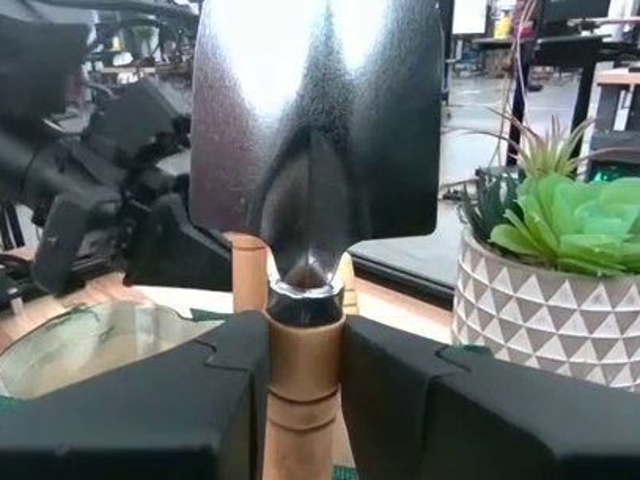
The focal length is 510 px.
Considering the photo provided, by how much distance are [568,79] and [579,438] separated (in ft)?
13.685

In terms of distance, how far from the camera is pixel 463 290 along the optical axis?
0.370 meters

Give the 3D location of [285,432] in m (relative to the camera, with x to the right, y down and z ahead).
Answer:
(-0.007, 0.037, 0.099)

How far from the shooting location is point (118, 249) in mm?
283

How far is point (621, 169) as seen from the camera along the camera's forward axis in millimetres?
2734

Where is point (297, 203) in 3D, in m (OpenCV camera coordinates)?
(-0.004, -0.006, 0.091)

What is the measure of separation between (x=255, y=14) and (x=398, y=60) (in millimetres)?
26

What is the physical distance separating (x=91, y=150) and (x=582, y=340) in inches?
12.31

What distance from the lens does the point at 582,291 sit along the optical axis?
30.9 cm

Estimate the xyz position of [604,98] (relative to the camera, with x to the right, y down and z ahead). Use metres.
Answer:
(1.539, -0.772, 3.007)

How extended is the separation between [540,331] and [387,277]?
252 mm

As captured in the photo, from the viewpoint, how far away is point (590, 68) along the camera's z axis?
328.6cm

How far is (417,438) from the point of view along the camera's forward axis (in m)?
0.067

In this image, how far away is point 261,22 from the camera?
0.089m

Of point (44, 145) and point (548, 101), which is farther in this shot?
point (548, 101)

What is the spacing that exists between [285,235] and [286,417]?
0.035 m

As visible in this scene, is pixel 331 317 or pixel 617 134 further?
pixel 617 134

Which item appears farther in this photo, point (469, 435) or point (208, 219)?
point (208, 219)

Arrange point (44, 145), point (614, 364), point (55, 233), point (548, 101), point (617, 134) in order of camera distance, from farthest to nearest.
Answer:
point (548, 101) > point (617, 134) > point (614, 364) > point (44, 145) > point (55, 233)

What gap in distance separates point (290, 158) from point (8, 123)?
271mm

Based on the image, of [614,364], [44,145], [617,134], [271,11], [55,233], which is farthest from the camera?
[617,134]

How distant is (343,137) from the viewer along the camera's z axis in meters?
0.090

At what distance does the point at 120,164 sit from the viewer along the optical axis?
29.8cm
